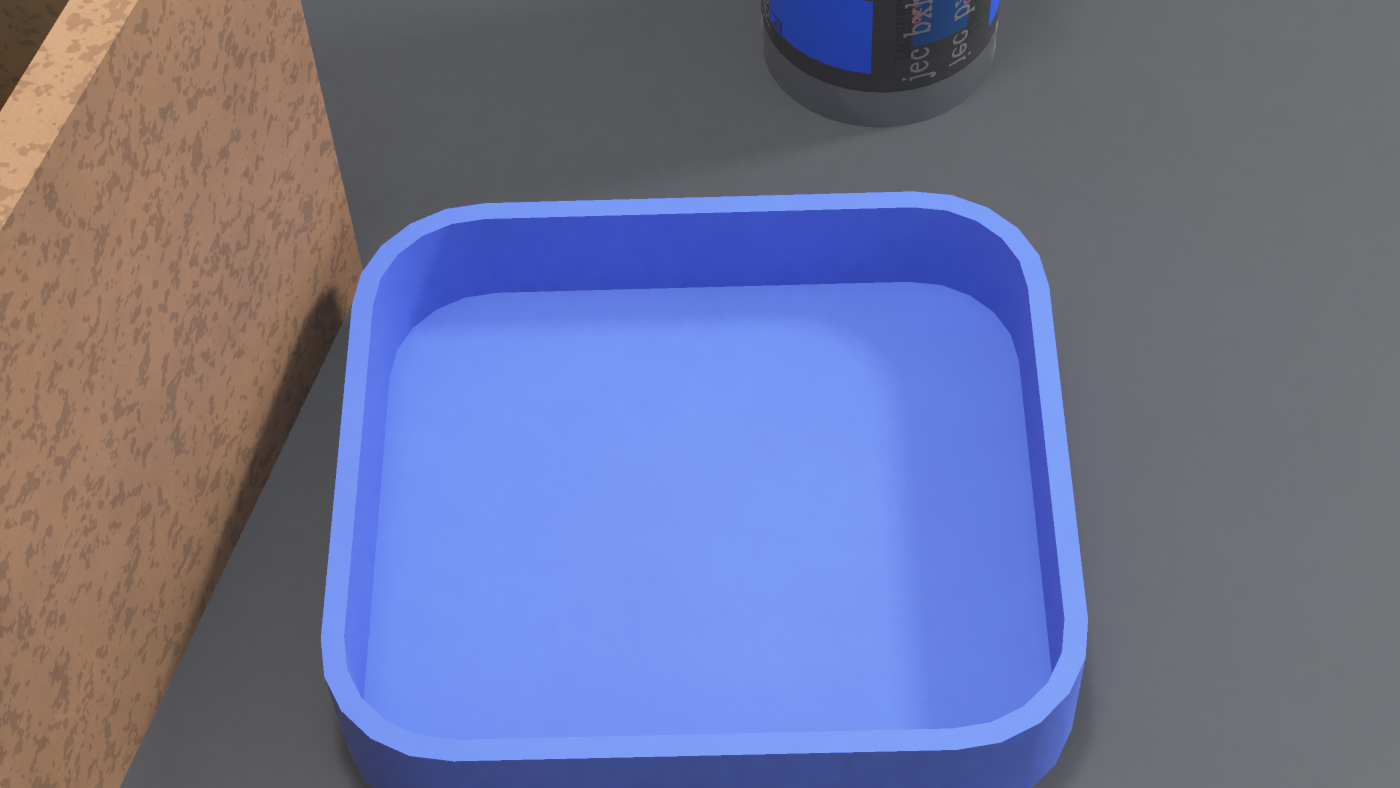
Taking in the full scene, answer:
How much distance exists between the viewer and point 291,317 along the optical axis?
2.085 ft

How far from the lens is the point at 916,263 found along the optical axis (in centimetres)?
66.5

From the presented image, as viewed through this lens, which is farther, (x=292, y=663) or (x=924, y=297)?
(x=924, y=297)

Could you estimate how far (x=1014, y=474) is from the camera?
2.080 feet

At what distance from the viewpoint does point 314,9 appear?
74.4 cm

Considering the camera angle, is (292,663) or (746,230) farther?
(746,230)

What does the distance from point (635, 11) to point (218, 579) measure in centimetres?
22.4

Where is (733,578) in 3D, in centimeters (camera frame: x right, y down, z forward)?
(0.8, 4.7, 61.9)

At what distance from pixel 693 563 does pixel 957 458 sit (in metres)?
0.075

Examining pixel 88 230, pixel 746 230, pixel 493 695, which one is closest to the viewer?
pixel 88 230

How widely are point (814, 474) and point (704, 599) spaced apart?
0.047 meters

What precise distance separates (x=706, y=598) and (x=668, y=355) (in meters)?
0.077

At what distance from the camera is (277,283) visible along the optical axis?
0.621 m

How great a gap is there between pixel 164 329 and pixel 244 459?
0.073 m

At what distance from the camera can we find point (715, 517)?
2.065 ft

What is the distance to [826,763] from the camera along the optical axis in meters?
0.558

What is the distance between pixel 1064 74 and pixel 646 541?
202 mm

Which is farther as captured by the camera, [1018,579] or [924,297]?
[924,297]

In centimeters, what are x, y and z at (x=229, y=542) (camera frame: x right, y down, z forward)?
(-12.1, 3.8, 62.8)

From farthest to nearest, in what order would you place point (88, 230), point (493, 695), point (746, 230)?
1. point (746, 230)
2. point (493, 695)
3. point (88, 230)

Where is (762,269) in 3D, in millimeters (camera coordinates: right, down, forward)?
(17, -34, 667)

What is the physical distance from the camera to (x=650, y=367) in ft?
2.158

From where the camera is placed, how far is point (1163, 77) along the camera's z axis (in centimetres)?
71.7
